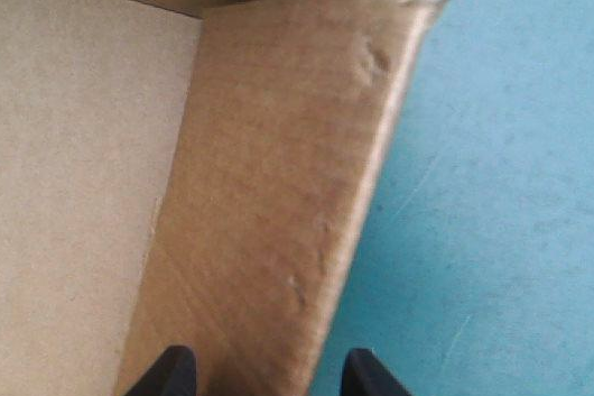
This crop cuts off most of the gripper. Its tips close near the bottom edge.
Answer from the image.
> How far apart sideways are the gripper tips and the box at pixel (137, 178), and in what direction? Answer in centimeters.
From here, 4.8 centimeters left.
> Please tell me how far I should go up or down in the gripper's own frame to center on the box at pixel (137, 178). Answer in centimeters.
Move 2.3 centimeters up.
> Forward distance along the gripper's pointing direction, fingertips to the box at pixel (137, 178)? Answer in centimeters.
Close to 9.6 centimeters.
